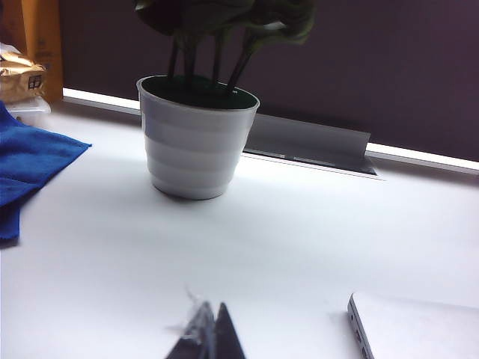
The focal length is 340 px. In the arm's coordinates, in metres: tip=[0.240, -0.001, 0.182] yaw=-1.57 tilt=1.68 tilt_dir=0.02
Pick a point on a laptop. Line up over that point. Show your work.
Laptop: pixel (419, 329)
Where the gripper would land: below the image
Offset right in the image ≈ 0.179 m
Offset up in the image ≈ 0.150 m
Image right, in the arm's axes = (cos(yaw), sin(yaw)) = (cos(-1.57), sin(-1.57)) = (0.001, -1.000)
Image up, in the arm's axes = (-sin(yaw), cos(yaw)) = (1.000, 0.001)
Move = offset right × image right + offset up × image up = 0.179 × (0.001, -1.000) + 0.150 × (1.000, 0.001) = (0.150, -0.179) m
New position = tip + move = (0.240, -0.001) + (0.150, -0.179) = (0.390, -0.180) m
Length of the move = √(0.150² + (-0.179)²) = 0.234 m
Already lined up (within 0.02 m)? 0.234 ≥ 0.02, so no
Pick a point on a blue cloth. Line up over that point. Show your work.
Blue cloth: pixel (30, 164)
Where the gripper would land: below the image
Offset right in the image ≈ -0.262 m
Offset up in the image ≈ 0.344 m
Image right, in the arm's axes = (cos(yaw), sin(yaw)) = (cos(-1.57), sin(-1.57)) = (0.001, -1.000)
Image up, in the arm's axes = (-sin(yaw), cos(yaw)) = (1.000, 0.001)
Move = offset right × image right + offset up × image up = -0.262 × (0.001, -1.000) + 0.344 × (1.000, 0.001) = (0.344, 0.262) m
New position = tip + move = (0.240, -0.001) + (0.344, 0.262) = (0.584, 0.261) m
Length of the move = √(0.344² + 0.262²) = 0.432 m
Already lined up (within 0.02 m)? 0.432 ≥ 0.02, so no
